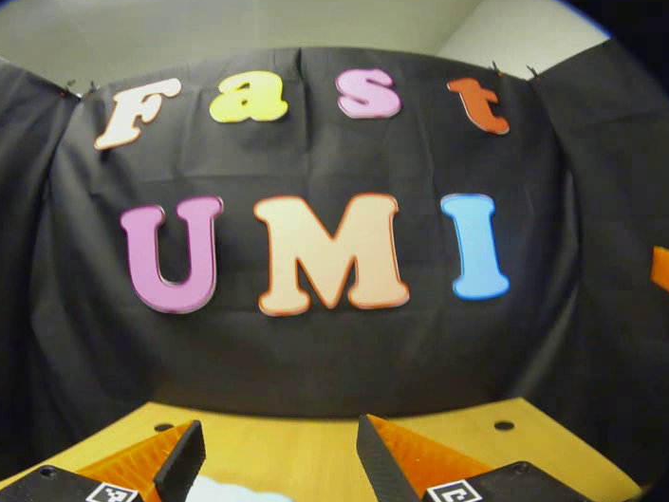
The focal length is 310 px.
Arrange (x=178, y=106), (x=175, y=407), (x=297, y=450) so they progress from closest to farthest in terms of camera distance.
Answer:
(x=297, y=450) < (x=175, y=407) < (x=178, y=106)

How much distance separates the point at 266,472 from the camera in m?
0.404

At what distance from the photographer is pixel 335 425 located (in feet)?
1.998

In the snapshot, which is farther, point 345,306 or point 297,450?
point 345,306

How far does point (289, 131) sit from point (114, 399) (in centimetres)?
102.9

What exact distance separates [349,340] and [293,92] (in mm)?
774

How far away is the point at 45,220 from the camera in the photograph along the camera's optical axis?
0.647 metres

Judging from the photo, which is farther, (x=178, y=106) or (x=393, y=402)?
(x=178, y=106)

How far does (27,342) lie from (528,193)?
155.1cm

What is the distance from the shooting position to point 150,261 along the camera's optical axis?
65.5 centimetres

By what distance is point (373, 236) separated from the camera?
0.691 meters

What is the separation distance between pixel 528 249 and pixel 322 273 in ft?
1.774

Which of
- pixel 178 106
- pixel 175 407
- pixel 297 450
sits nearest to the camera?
pixel 297 450

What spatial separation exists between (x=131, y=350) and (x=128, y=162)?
621 millimetres

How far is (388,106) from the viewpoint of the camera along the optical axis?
2.566 feet

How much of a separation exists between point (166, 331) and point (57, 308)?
42.2 cm

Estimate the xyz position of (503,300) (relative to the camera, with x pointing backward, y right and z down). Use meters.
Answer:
(-0.667, 0.426, 0.120)

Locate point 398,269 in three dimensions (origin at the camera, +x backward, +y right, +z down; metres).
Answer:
(-0.684, 0.146, 0.044)

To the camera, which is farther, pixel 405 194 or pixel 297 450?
pixel 405 194

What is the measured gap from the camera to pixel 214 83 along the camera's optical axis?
777 millimetres

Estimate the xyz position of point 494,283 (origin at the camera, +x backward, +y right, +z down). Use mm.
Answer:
(-674, 398, 74)

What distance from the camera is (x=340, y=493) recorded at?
13.54 inches

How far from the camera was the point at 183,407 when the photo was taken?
0.651m
